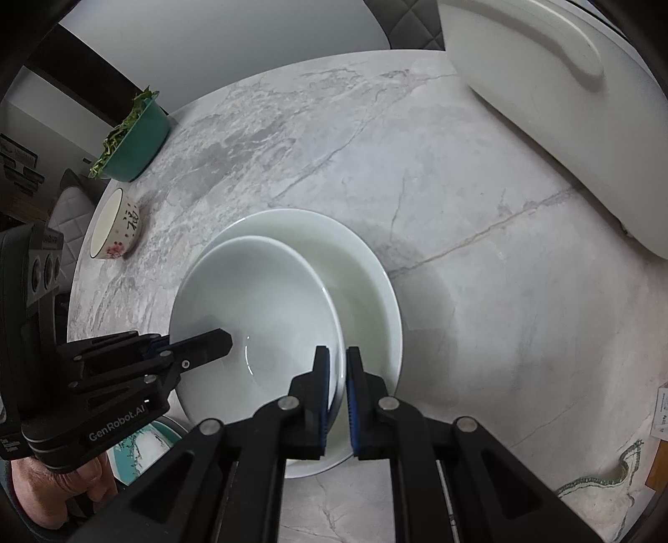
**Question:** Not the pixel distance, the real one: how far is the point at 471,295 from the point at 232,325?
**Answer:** 6.5 inches.

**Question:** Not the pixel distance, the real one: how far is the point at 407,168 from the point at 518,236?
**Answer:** 4.3 inches.

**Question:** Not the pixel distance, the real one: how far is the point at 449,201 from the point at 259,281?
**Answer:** 6.0 inches.

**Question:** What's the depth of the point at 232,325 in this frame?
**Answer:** 6.5 inches.

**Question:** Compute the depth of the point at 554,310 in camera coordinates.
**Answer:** 5.3 inches.

